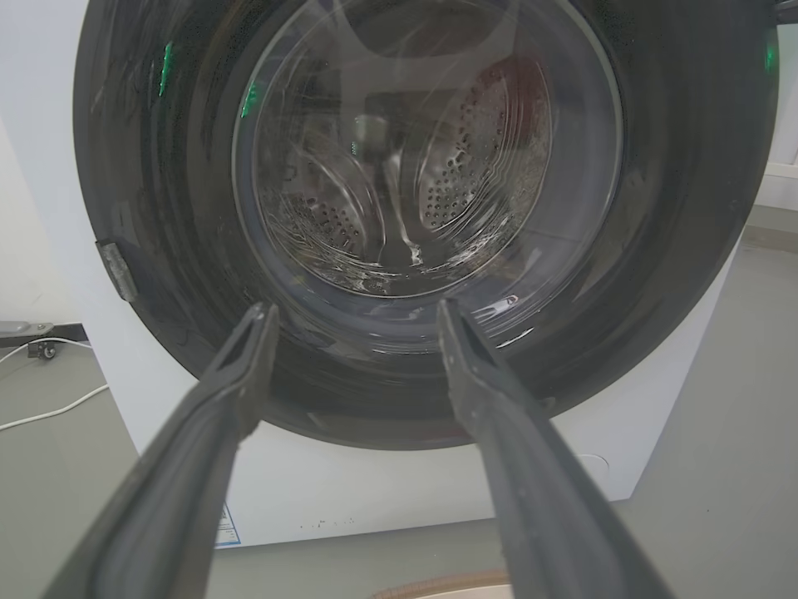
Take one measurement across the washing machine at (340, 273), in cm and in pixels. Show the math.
Real size ~ 55.6 cm
Endpoints: (64, 273), (726, 273)
Size in the image = 726 - 64 = 662 px
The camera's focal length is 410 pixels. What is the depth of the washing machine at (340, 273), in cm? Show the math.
Distance = focal length * real size / size in the image = 410 * 55.6 / 662 = 34.4 cm
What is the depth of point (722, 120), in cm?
28.1
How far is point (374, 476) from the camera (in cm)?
48.2
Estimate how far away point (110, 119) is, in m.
0.259
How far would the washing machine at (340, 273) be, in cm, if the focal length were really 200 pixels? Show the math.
Distance = focal length * real size / size in the image = 200 * 55.6 / 662 = 16.8 cm
